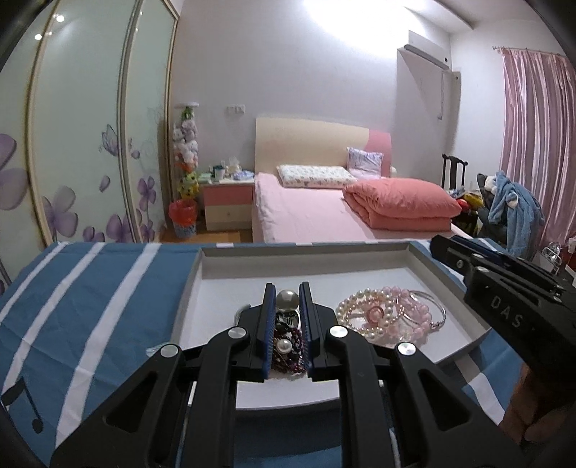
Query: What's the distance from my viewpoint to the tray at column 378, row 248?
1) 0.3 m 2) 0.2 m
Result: 1
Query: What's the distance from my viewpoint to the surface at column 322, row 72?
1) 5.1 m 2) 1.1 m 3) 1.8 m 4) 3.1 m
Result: 3
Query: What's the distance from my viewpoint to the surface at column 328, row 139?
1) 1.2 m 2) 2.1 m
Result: 2
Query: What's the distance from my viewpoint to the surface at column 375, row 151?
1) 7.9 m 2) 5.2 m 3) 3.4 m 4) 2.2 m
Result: 4
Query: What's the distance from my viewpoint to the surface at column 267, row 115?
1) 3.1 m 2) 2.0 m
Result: 2
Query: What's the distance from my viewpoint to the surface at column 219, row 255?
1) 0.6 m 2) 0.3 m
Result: 2
